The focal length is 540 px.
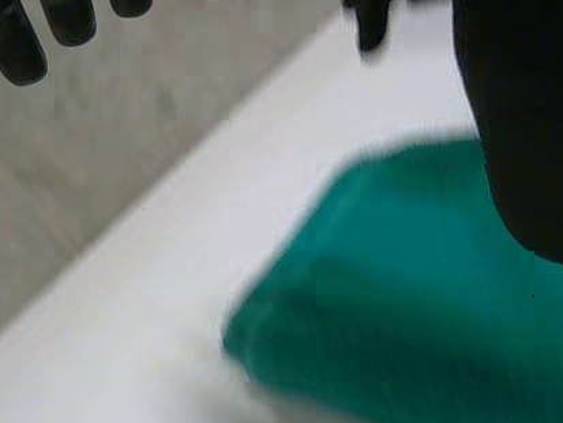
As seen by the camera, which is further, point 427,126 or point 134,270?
point 134,270

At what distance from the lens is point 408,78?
48.9cm

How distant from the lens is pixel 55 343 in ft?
1.549

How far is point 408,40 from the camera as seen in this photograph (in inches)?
22.08

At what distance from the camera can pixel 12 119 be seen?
22.58 inches

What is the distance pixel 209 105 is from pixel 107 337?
388 mm

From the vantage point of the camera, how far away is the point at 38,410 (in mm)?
393

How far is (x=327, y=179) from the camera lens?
1.395ft

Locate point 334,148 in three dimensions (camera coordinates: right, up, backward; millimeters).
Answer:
(44, 54, -461)

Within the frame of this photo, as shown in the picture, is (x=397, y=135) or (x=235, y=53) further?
(x=235, y=53)

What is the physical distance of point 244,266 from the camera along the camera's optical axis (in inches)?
15.41

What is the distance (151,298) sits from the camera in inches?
17.07

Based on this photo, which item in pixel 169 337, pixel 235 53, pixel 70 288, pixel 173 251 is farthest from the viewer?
pixel 235 53

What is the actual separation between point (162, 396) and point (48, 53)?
0.443m

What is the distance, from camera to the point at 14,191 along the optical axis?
0.581m

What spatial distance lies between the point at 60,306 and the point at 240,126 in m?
0.299

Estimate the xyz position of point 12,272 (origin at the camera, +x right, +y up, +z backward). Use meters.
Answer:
(-0.307, -0.070, -0.587)

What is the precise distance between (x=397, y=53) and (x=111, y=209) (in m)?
0.379

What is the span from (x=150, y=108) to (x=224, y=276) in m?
0.352

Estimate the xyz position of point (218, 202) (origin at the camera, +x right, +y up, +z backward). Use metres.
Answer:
(-0.061, 0.009, -0.512)

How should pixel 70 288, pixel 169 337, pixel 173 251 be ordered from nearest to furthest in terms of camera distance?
pixel 169 337, pixel 173 251, pixel 70 288

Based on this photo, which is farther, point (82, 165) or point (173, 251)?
point (82, 165)

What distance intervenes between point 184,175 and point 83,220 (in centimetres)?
13.4
